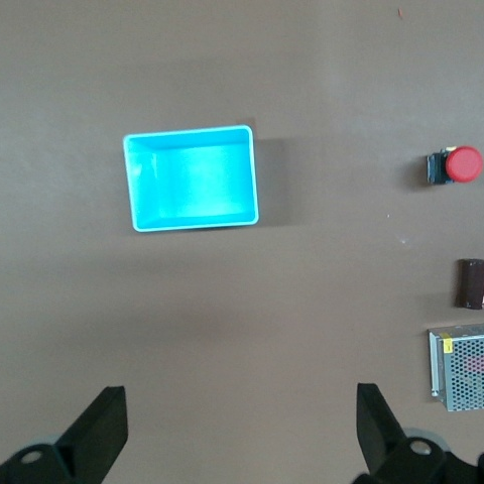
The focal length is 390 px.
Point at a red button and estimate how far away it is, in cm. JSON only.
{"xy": [463, 165], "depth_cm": 41.9}
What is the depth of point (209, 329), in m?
0.54
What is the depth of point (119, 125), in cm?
50.4
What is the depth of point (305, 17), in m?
0.48
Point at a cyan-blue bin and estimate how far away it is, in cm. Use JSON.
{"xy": [192, 178], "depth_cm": 51.2}
